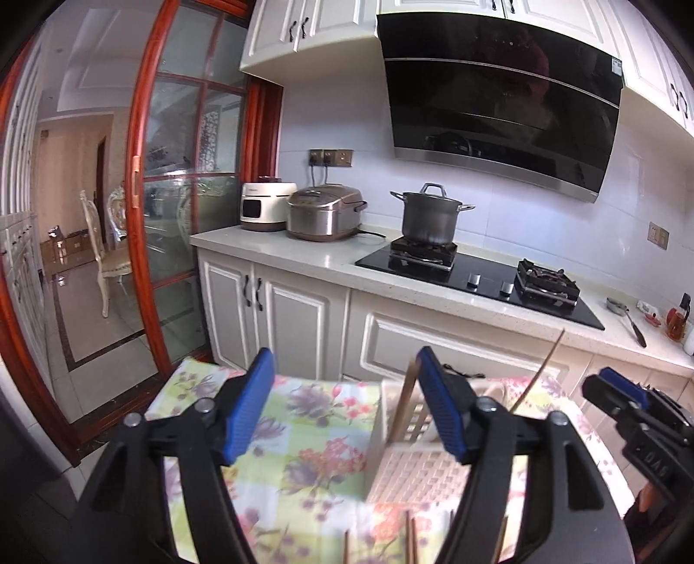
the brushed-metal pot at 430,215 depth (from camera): 79.6 centimetres
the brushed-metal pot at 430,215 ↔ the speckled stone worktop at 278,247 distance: 52.6 centimetres
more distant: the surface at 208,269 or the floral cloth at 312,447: the surface at 208,269
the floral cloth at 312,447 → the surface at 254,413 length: 29.3 centimetres
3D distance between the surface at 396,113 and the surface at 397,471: 109.4 centimetres
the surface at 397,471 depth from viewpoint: 20.0 centimetres
